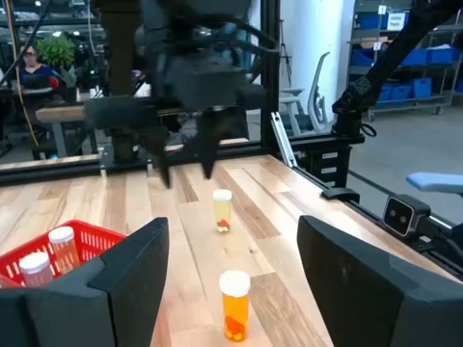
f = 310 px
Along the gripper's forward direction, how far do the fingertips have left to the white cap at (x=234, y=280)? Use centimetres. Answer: Close to 12.9 cm.
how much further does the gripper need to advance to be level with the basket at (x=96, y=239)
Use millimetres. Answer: About 238 mm, forward only.
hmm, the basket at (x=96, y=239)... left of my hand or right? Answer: Left, as far as I can tell.
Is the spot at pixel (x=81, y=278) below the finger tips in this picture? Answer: Yes.
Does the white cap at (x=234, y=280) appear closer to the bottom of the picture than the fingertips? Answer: Yes.
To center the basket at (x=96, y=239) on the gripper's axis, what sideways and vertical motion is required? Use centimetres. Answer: It's 14.8 cm to the left and 14.8 cm down in the gripper's frame.
